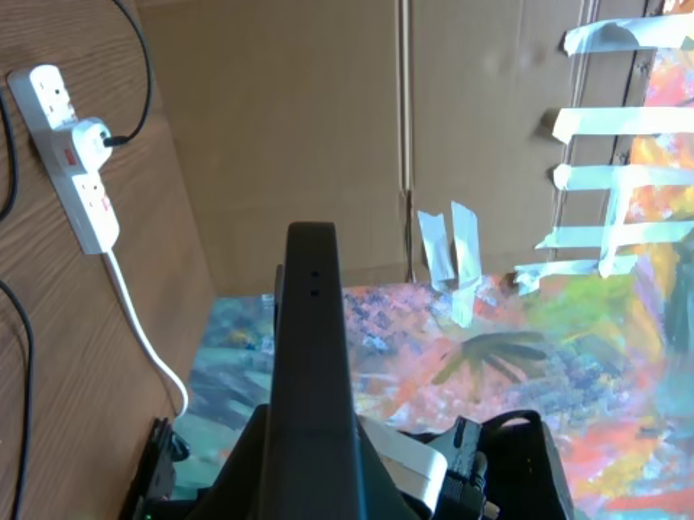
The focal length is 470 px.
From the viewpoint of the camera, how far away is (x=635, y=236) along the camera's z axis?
1.054m

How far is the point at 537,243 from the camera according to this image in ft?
3.421

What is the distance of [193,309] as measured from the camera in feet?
2.893

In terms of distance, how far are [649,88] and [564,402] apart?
0.815m

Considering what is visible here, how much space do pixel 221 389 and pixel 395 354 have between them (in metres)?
0.471

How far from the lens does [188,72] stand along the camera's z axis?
82.2cm

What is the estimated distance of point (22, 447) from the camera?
1.308 ft

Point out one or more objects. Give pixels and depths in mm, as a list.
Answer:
- cardboard wall [298, 130]: 886 mm
- socket [78, 165]: 455 mm
- colourful painted sheet [658, 318]: 1178 mm

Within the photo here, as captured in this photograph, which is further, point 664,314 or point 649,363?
point 649,363

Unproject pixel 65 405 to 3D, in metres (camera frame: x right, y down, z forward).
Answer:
(-0.294, 0.152, 0.466)

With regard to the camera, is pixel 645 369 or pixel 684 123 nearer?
pixel 684 123

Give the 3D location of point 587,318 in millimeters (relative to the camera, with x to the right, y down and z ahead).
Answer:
(576, 141, 1168)

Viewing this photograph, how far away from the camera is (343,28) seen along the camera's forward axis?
804 mm

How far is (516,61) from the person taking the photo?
2.779 ft

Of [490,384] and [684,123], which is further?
[490,384]

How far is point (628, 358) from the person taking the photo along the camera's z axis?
123.8 cm

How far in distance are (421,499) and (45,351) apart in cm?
42.4

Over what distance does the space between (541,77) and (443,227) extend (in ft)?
1.084
